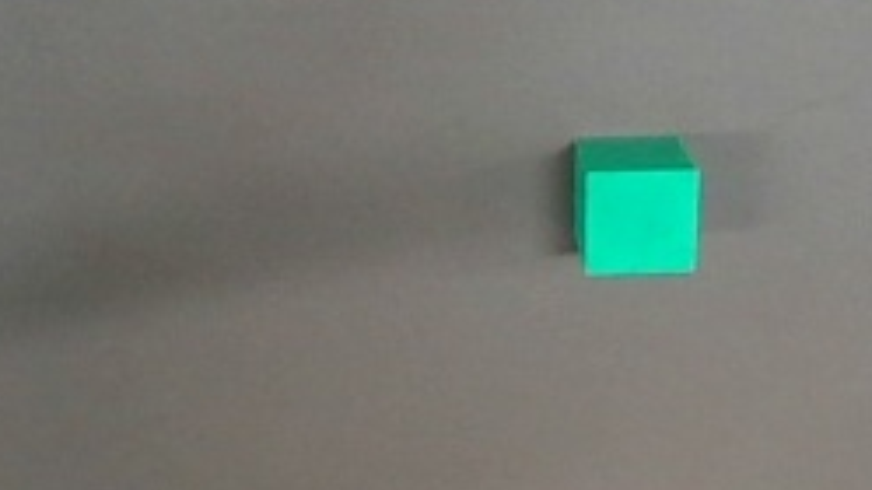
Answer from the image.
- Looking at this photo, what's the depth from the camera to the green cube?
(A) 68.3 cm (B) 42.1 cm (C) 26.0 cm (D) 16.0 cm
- (B) 42.1 cm
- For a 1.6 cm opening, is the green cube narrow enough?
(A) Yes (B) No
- (B) No
